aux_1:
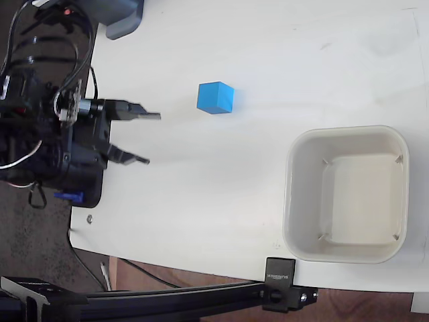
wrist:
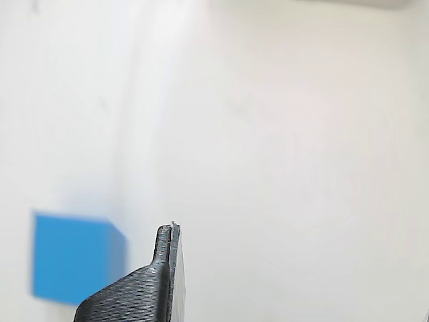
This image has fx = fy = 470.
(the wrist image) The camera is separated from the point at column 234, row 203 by 29.9 cm.
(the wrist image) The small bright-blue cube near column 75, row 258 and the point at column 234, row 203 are 11.4 cm apart.
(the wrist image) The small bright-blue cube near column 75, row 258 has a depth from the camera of 23.0 cm.
